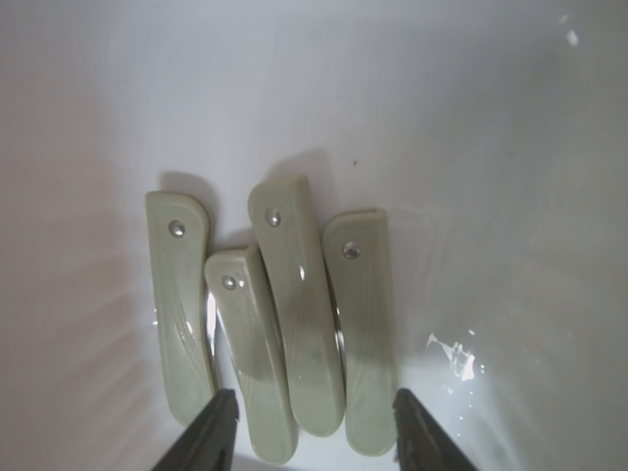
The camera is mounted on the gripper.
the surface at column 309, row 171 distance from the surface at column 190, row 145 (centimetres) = 4
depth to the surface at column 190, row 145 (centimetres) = 9
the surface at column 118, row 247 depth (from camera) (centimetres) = 10
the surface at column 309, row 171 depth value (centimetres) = 9
